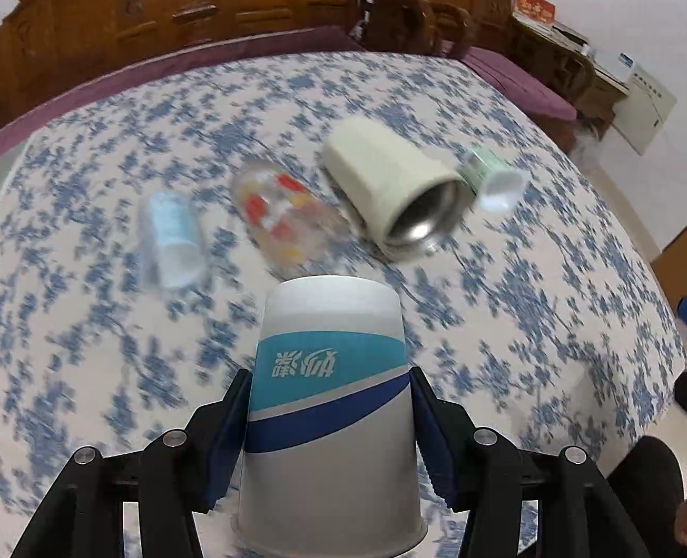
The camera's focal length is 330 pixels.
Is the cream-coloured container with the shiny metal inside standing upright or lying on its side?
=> It is lying on its side.
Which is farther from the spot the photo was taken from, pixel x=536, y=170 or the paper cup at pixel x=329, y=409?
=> Pixel x=536, y=170 sits farther back.
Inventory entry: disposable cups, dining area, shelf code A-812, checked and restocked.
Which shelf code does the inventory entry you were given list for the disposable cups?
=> Shelf code A-812
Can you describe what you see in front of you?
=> My black gripper is holding an upside-down white cup with teal and blue bands over a table with a blue floral pattern, where several other cups are lying, with carved wooden seating behind.
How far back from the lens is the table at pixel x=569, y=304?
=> 0.290 m, roughly.
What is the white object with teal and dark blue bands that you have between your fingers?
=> It is a disposable cup, held upside down.
